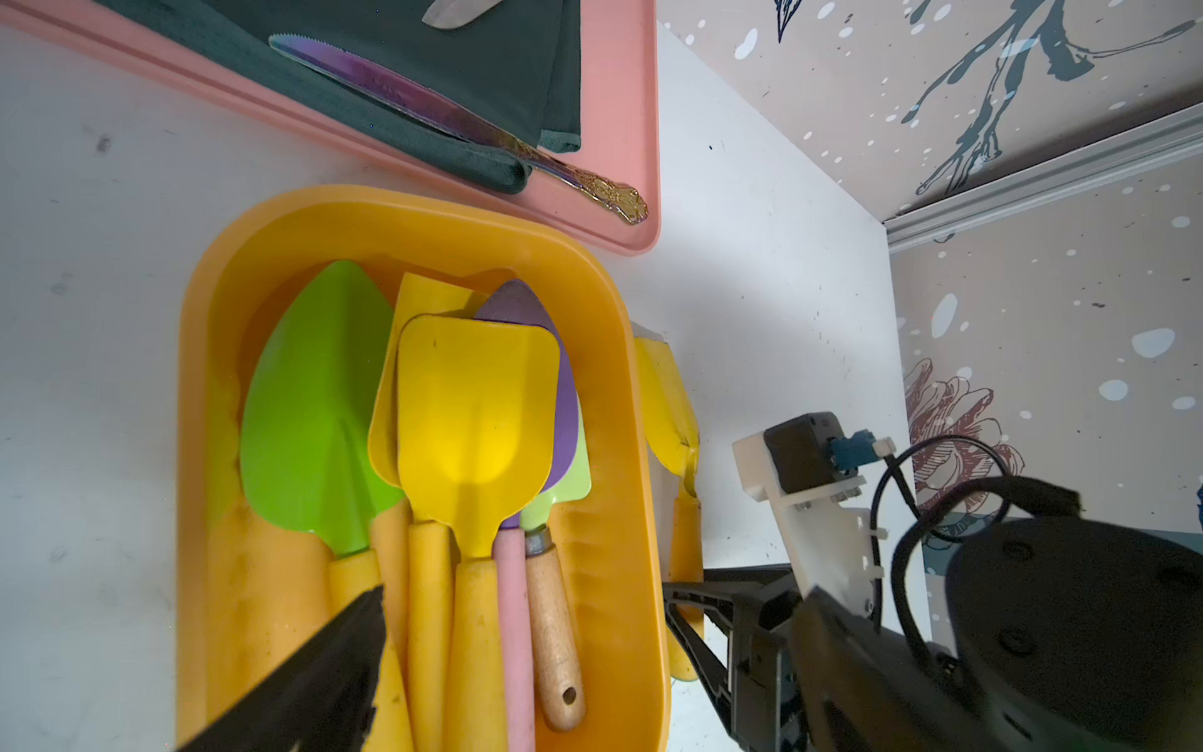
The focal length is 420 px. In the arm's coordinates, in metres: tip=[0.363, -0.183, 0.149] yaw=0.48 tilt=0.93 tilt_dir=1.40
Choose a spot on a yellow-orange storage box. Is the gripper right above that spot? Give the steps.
Yellow-orange storage box: pixel (390, 208)
Going straight down, the gripper lands at: (436, 545)
Gap right in the image ≈ -0.037 m
Gap up in the image ≈ 0.113 m
Image right, in the arm's axes = (cos(yaw), sin(yaw)) = (cos(0.48), sin(0.48)) = (0.887, 0.462)
Image up, in the arm's axes = (-sin(yaw), cos(yaw)) = (-0.462, 0.887)
Move = gap right × image right + gap up × image up = -0.037 × (0.887, 0.462) + 0.113 × (-0.462, 0.887) = (-0.085, 0.083) m
Goal = tip + move = (0.363, -0.183) + (-0.085, 0.083) = (0.278, -0.100) m
Length of the move = √((-0.085)² + 0.083²) = 0.119 m
Lined up (within 0.02 m)? 0.119 ≥ 0.02, so no
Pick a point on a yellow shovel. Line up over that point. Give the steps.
Yellow shovel: pixel (665, 402)
Going straight down, the gripper lands at: (436, 545)
Gap right in the image ≈ 0.144 m
Gap up in the image ≈ 0.068 m
Image right, in the arm's axes = (cos(yaw), sin(yaw)) = (cos(0.48), sin(0.48)) = (0.887, 0.462)
Image up, in the arm's axes = (-sin(yaw), cos(yaw)) = (-0.462, 0.887)
Move = gap right × image right + gap up × image up = 0.144 × (0.887, 0.462) + 0.068 × (-0.462, 0.887) = (0.096, 0.127) m
Goal = tip + move = (0.363, -0.183) + (0.096, 0.127) = (0.459, -0.056) m
Length of the move = √(0.096² + 0.127²) = 0.159 m
Lined up to begin with (within 0.02 m)? 0.159 ≥ 0.02, so no
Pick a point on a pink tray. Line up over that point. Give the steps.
Pink tray: pixel (618, 98)
Going straight down, the gripper lands at: (436, 545)
Gap right in the image ≈ 0.118 m
Gap up in the image ≈ 0.283 m
Image right, in the arm's axes = (cos(yaw), sin(yaw)) = (cos(0.48), sin(0.48)) = (0.887, 0.462)
Image up, in the arm's axes = (-sin(yaw), cos(yaw)) = (-0.462, 0.887)
Move = gap right × image right + gap up × image up = 0.118 × (0.887, 0.462) + 0.283 × (-0.462, 0.887) = (-0.026, 0.306) m
Goal = tip + move = (0.363, -0.183) + (-0.026, 0.306) = (0.337, 0.123) m
Length of the move = √((-0.026)² + 0.306²) = 0.307 m
Lined up to begin with (within 0.02 m)? 0.307 ≥ 0.02, so no
